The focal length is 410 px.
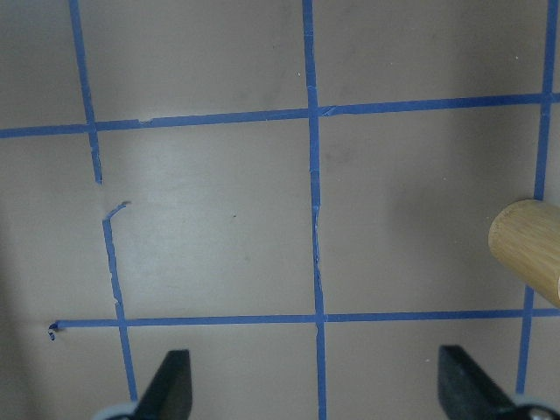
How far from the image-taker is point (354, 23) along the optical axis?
0.41 meters

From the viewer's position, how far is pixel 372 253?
0.46m

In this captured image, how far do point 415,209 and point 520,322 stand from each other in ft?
0.61

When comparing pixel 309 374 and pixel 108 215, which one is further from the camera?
pixel 309 374

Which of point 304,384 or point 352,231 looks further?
point 304,384

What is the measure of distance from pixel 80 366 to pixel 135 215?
221 millimetres

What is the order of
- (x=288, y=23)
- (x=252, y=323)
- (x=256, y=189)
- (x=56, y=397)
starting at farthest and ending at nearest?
(x=56, y=397) > (x=252, y=323) > (x=256, y=189) > (x=288, y=23)

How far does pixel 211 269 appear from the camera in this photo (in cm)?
48.1

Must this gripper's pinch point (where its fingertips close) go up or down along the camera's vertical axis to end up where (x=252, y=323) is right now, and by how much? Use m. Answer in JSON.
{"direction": "down", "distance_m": 0.080}

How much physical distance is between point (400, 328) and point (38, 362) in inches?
18.26

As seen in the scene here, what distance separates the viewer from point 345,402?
510 millimetres

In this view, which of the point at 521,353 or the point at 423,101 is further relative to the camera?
the point at 521,353

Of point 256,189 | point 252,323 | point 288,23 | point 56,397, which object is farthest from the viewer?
point 56,397

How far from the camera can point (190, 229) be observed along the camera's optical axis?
47.1 centimetres

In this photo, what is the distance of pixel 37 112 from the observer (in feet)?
1.48

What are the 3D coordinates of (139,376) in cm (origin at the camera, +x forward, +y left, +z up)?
(52.2, 18.3, -21.4)

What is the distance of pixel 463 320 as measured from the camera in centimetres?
47.4

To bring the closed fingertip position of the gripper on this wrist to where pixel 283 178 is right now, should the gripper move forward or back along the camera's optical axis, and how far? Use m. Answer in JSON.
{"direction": "forward", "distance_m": 0.290}

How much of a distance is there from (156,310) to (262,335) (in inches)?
5.24

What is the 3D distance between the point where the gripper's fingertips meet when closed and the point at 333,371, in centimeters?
37.2

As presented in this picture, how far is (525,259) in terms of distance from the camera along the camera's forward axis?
14.72 inches

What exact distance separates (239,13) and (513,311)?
447 mm

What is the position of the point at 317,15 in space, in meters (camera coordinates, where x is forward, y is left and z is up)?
(0.409, -0.035, 0.196)

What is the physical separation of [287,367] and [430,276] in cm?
20.5

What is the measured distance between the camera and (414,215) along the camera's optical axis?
449mm

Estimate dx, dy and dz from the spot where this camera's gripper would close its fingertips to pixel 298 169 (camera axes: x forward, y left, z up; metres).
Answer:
(0.286, -0.007, 0.102)

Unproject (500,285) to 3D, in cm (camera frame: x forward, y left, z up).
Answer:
(46.1, -24.8, -8.6)
